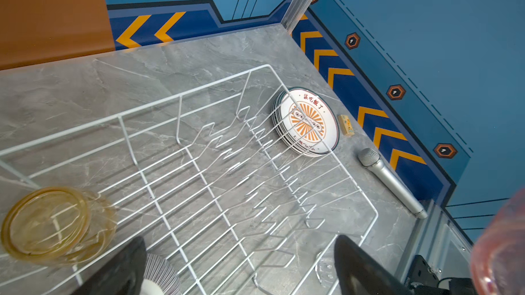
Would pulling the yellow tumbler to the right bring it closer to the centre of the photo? Yes
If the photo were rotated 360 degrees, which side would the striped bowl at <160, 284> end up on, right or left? Left
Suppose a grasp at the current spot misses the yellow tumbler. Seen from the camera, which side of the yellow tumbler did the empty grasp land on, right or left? Right
